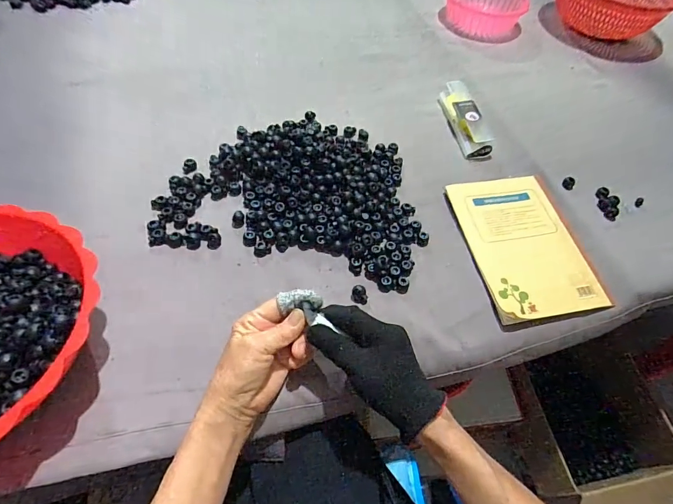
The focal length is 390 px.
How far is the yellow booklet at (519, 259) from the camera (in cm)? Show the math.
Endpoints: (445, 187), (612, 305)
True size ~ 25.6 cm
Size in the image = sqrt((612 - 445)**2 + (305 - 187)**2) = 204 px
Distance = focal length * true size / size in the image = 390 * 25.6 / 204 = 48.9 cm
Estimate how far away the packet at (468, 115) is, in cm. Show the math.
Endpoints: (448, 81), (484, 159)
True size ~ 13.7 cm
Size in the image = sqrt((484 - 448)**2 + (159 - 81)**2) = 86 px
Distance = focal length * true size / size in the image = 390 * 13.7 / 86 = 62.1 cm
